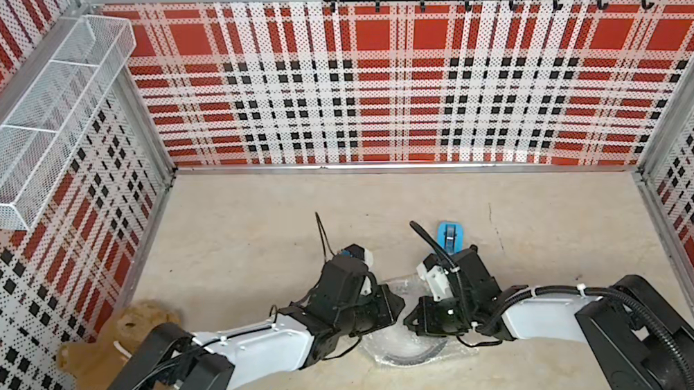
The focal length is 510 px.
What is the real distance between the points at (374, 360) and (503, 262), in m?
0.355
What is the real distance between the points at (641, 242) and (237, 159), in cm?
96.3
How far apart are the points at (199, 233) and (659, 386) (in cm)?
93.3
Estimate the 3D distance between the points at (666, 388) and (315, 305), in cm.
44.6
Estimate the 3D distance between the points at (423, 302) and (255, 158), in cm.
63.2
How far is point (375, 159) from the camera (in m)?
1.284
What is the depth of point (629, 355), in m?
0.515
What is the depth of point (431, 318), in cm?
86.8
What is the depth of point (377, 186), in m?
1.208
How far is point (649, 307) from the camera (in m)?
0.547
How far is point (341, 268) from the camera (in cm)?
71.9
